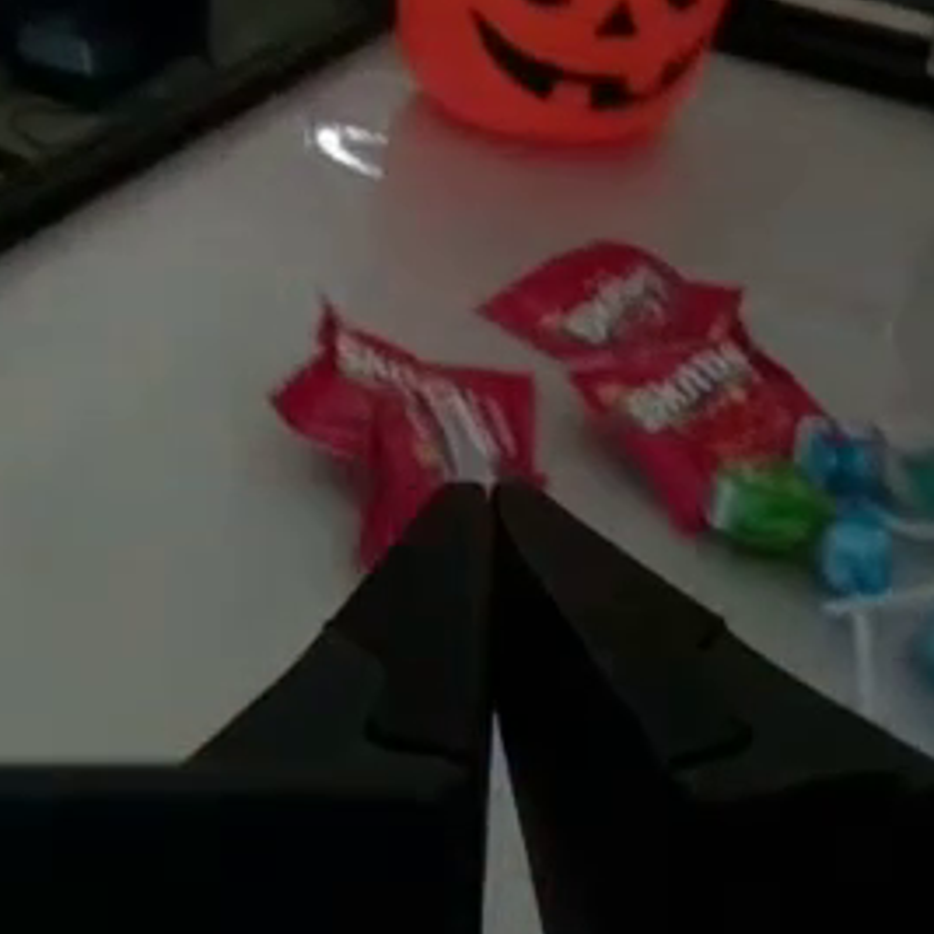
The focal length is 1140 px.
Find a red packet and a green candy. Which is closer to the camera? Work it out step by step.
Red packet: pixel (603, 299), depth ~ 43.2 cm
Green candy: pixel (774, 512), depth ~ 32.5 cm
Comparison: 32.5 < 43.2
Closer: green candy
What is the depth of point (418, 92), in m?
0.585
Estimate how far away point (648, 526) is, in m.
0.338
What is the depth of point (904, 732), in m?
0.284
